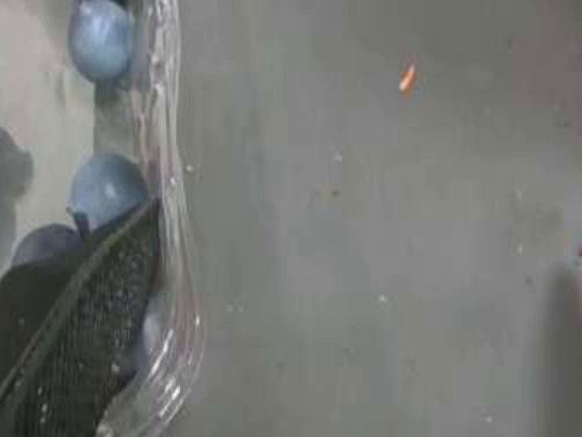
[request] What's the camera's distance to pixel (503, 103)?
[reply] Maybe 15.8 cm.
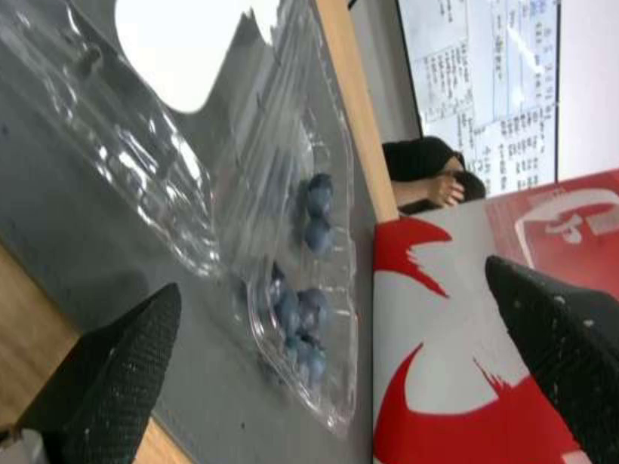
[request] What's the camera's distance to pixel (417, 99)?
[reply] Maybe 259.0 cm.
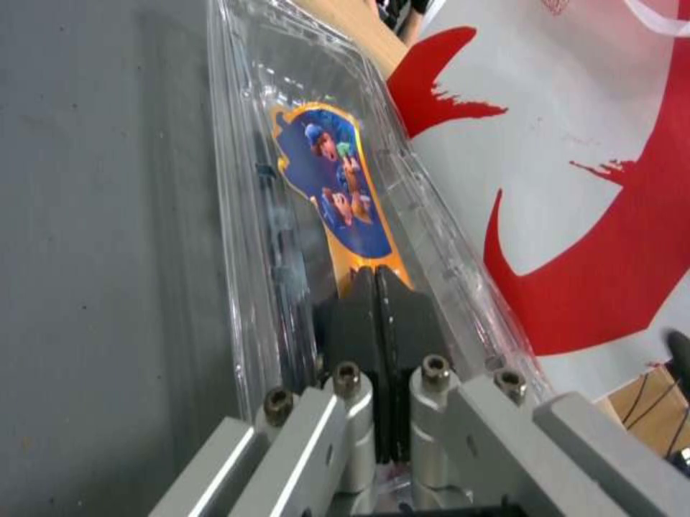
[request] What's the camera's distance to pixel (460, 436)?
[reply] Maybe 8.6 cm.
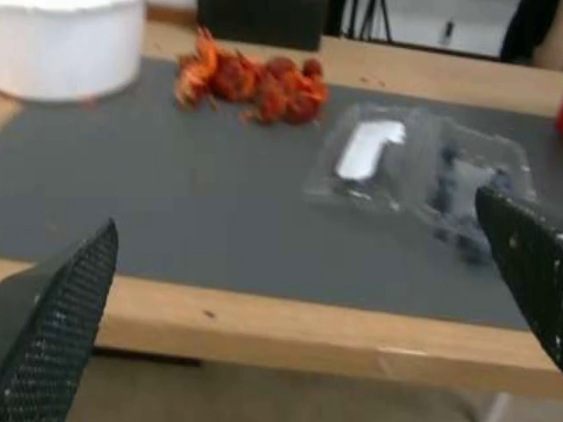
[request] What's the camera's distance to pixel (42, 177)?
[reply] Maybe 37.7 cm.
